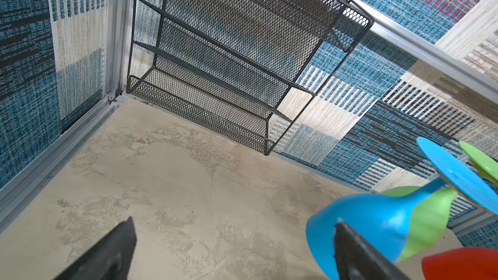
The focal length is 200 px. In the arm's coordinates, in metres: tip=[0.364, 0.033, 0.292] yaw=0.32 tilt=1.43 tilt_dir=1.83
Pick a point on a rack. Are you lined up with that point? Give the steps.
Rack: pixel (248, 15)
Where the gripper would land if lowered straight down: below the image
Offset right in the image ≈ 0.032 m
Offset up in the image ≈ 0.428 m
Image right, in the arm's axes = (cos(yaw), sin(yaw)) = (cos(0.32), sin(0.32)) = (0.949, 0.315)
Image up, in the arm's axes = (-sin(yaw), cos(yaw)) = (-0.315, 0.949)
Move = offset right * image right + offset up * image up = 0.032 * (0.949, 0.315) + 0.428 * (-0.315, 0.949) = (-0.104, 0.416) m
New position = tip + move = (0.364, 0.033) + (-0.104, 0.416) = (0.260, 0.449) m
Distance to move = sqrt((-0.104)^2 + 0.416^2) = 0.429 m
Lined up (within 0.02 m)? 0.429 >= 0.02, so no
